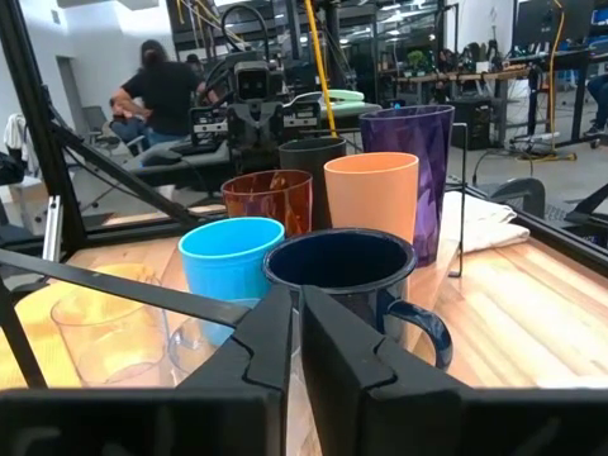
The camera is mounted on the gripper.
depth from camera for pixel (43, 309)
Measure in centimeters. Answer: Approx. 45.9 centimeters
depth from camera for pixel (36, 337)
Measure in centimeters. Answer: Approx. 42.6 centimeters
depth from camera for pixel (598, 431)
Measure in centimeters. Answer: Approx. 4.0 centimeters
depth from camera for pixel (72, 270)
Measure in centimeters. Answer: Approx. 17.9 centimeters
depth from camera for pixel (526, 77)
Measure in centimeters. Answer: Approx. 477.4 centimeters
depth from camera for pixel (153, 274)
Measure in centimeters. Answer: Approx. 59.6 centimeters
